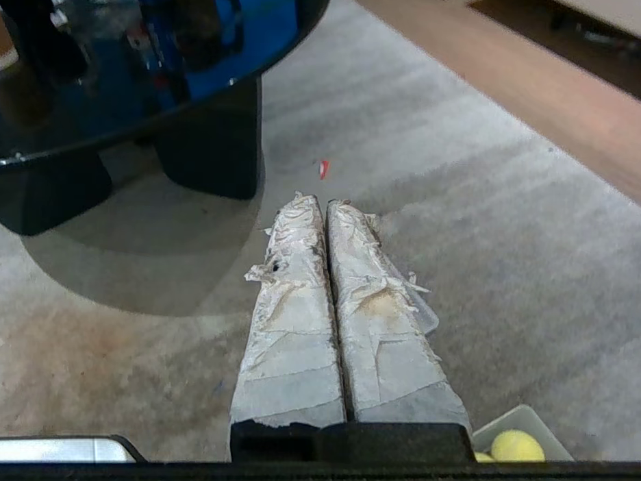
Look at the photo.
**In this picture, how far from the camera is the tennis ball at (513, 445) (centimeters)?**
62.5 centimeters

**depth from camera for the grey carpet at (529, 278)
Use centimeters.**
86.8 centimeters

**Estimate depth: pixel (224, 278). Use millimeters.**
884 millimeters

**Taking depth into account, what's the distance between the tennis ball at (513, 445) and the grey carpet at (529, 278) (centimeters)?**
34.6 centimeters

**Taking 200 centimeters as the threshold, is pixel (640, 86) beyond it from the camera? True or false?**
False

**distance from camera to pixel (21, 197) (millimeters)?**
889 millimeters

